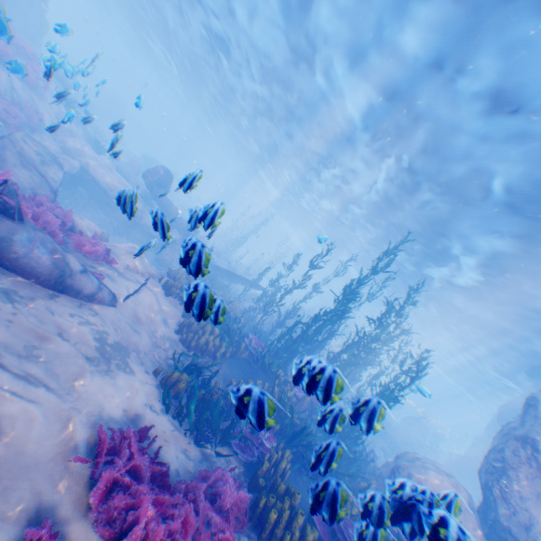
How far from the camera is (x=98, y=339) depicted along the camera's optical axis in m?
6.40

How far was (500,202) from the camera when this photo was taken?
12.8 m

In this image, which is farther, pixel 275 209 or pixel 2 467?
pixel 275 209

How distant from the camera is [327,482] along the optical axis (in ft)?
11.6

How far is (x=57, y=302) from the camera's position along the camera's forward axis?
20.5ft

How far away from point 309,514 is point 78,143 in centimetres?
2214

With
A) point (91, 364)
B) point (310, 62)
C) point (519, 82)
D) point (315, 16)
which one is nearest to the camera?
point (91, 364)

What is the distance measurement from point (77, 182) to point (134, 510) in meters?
20.4

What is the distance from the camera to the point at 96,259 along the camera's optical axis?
894cm

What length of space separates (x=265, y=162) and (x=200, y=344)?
101 feet

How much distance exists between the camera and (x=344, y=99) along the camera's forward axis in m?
15.5

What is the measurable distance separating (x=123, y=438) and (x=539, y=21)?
1277 cm

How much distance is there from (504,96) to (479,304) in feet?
52.0

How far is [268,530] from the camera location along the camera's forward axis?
5.33m

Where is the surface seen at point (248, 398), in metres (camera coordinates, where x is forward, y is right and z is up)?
(3.70, -0.28, -1.58)

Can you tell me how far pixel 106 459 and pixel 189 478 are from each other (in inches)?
81.3

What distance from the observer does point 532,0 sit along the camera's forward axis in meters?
7.28

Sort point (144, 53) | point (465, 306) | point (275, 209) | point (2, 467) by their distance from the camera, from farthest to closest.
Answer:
point (275, 209)
point (144, 53)
point (465, 306)
point (2, 467)

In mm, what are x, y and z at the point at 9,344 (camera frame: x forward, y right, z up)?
(4602, -4125, -1160)

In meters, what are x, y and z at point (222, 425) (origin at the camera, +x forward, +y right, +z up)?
(7.65, -1.26, -3.97)

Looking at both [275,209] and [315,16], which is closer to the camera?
[315,16]

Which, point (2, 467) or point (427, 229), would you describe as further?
point (427, 229)

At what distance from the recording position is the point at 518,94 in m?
9.10
